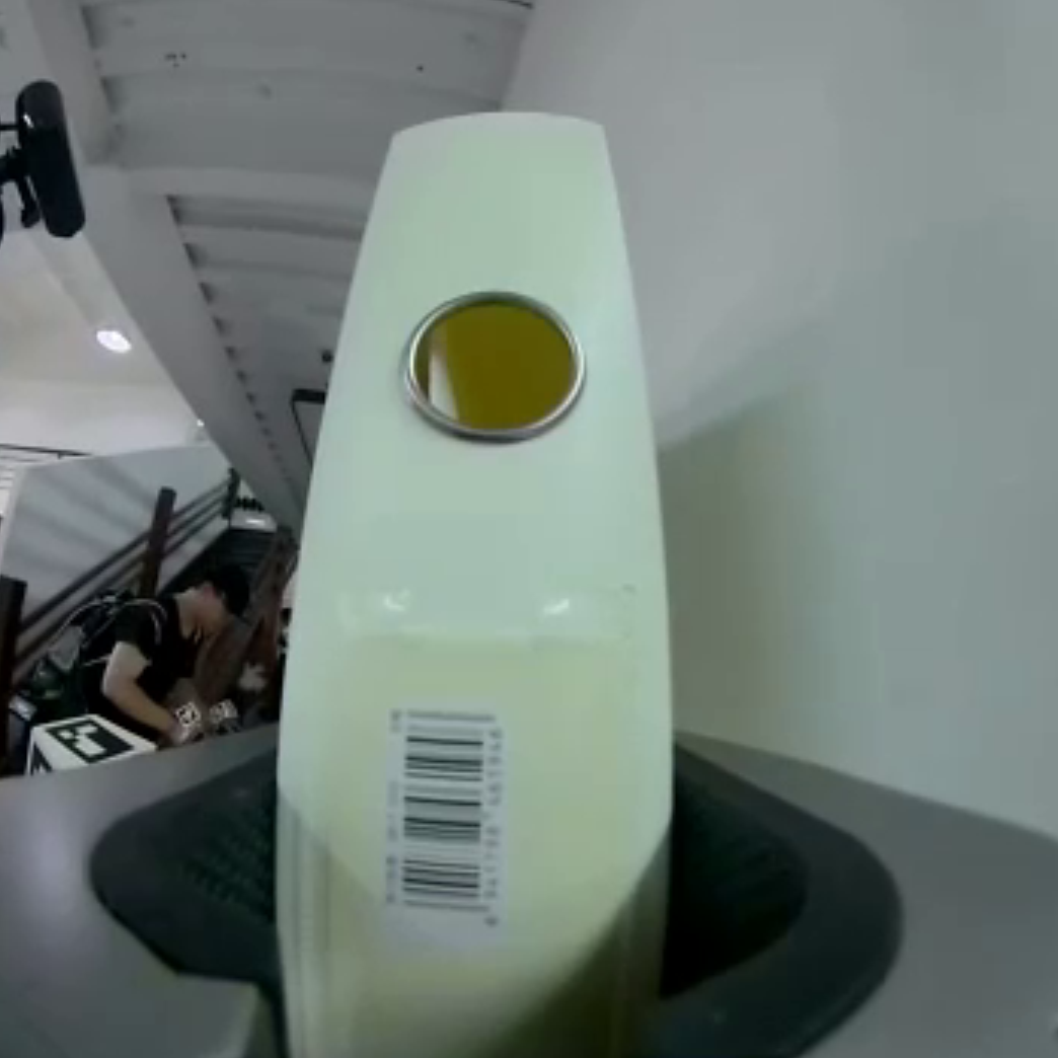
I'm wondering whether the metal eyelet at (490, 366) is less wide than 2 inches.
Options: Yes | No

Yes

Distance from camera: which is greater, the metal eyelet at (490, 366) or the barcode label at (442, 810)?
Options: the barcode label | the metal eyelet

the metal eyelet

